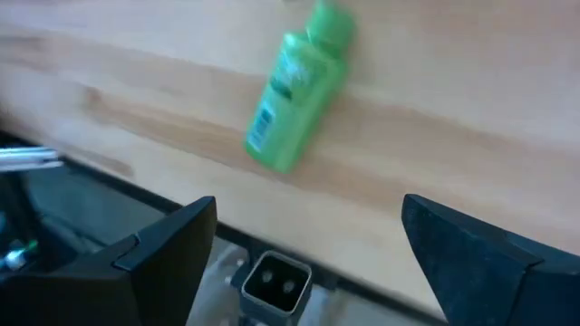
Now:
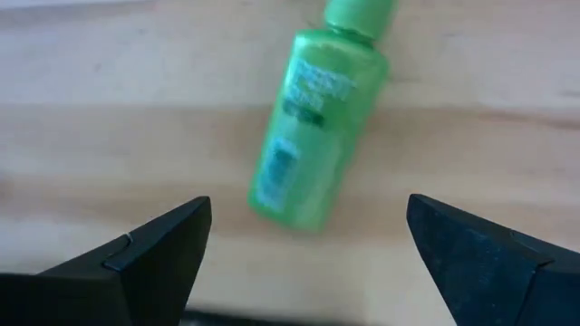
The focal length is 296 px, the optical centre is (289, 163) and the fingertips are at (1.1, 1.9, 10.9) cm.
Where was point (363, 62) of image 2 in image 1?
[328, 62]
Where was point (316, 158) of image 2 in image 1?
[286, 121]
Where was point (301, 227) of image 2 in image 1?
[277, 170]
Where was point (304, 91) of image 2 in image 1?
[282, 73]
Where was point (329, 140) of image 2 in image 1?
[297, 111]
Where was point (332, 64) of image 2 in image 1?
[303, 59]
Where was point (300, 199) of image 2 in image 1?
[274, 147]
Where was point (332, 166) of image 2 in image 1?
[299, 131]
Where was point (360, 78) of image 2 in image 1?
[323, 72]
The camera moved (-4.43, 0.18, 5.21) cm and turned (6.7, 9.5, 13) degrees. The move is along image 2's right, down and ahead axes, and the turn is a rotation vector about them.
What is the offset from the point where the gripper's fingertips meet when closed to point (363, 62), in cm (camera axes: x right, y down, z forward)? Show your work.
Match in image 1: (328, 62)
Lens distortion: small
Corrected for the turn = (328, 62) rotated by (-6.7, -9.5, -13) degrees = (260, 99)
Disparity in x = 260 - 363 = -103 px
Pixels from centre = 260 - 289 = -29 px
Depth = (focal length · move right - pixels from centre · move ahead) / disparity = (296 · (-4.43) - (-29) · 5.21) / (-103) = (-1311.28 - (-151.09)) / (-103) = -1160.19 / (-103) = 11.3 cm
Right of the camera = (x - centre x) · depth / focal length = (363 - 289) · 11.3 / 296 = 2.8 cm
Down from the camera = (y - centre y) · depth / focal length = (62 - 163) · 11.3 / 296 = -3.9 cm
Offset = (right, down, depth) - fingertips = (2.8, -3.9, 11.3) - (1.1, 1.9, 10.9) = (1.7, -5.8, 0.4) cm
Between the fingers? no
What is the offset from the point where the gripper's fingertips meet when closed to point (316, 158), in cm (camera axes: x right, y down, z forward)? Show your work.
Match in image 1: (286, 121)
Lens distortion: small
Corrected for the turn = (286, 121) rotated by (-6.7, -9.5, -13) degrees = (231, 163)
Disparity in x = 231 - 316 = -85 px
Pixels from centre = 231 - 289 = -58 px
Depth = (focal length · move right - pixels from centre · move ahead) / disparity = (296 · (-4.43) - (-58) · 5.21) / (-85) = (-1311.28 - (-302.18)) / (-85) = -1009.1 / (-85) = 11.9 cm
Right of the camera = (x - centre x) · depth / focal length = (316 - 289) · 11.9 / 296 = 1.1 cm
Down from the camera = (y - centre y) · depth / focal length = (158 - 163) · 11.9 / 296 = -0.2 cm
Offset = (right, down, depth) - fingertips = (1.1, -0.2, 11.9) - (1.1, 1.9, 10.9) = (0.0, -2.1, 1.0) cm
Between the fingers? no
